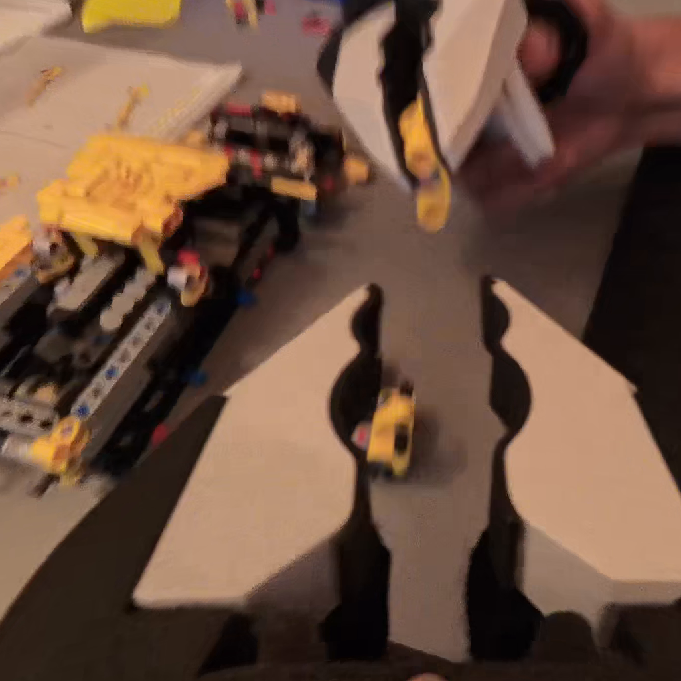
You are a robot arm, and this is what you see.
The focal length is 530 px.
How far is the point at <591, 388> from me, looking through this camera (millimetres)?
It's 89 millimetres away.
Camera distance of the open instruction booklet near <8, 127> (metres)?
It's roughly 0.404 metres from the lens.
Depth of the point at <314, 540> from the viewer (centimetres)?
Close to 7.1 centimetres.
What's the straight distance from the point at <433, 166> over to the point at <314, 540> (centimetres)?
Somewhere around 9.3 centimetres.
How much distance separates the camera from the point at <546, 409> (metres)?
Roughly 0.086 metres from the viewpoint.
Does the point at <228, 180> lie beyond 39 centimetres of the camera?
no
